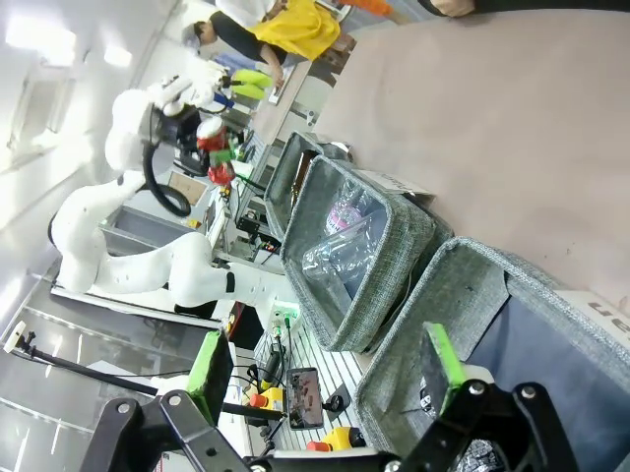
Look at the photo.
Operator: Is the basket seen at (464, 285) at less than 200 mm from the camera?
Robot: No
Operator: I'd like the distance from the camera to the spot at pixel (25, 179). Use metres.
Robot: 2.373 m
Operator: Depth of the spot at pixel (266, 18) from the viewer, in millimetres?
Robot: 2104 mm
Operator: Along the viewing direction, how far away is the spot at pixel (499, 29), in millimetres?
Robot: 437 mm
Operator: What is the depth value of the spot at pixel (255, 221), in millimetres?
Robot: 2605 mm
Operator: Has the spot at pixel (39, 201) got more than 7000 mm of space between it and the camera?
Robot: No
